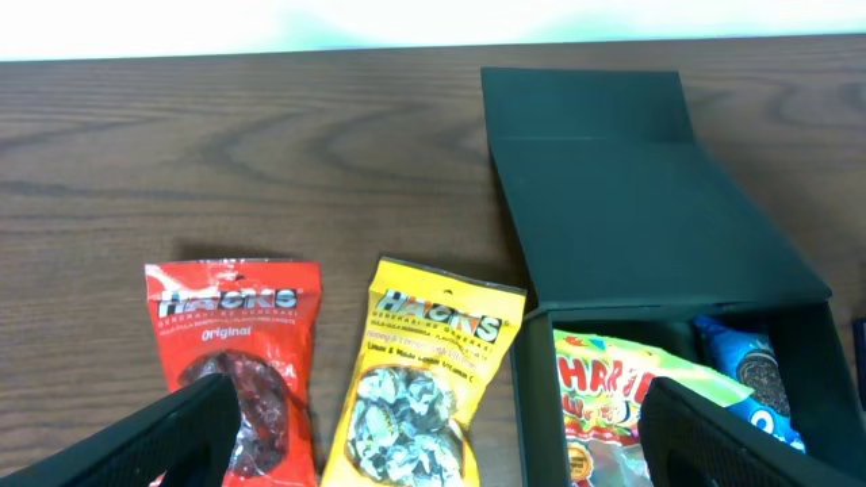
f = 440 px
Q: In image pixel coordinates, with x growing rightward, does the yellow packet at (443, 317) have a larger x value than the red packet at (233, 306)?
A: Yes.
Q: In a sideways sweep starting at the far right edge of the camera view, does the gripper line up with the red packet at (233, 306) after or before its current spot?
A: After.
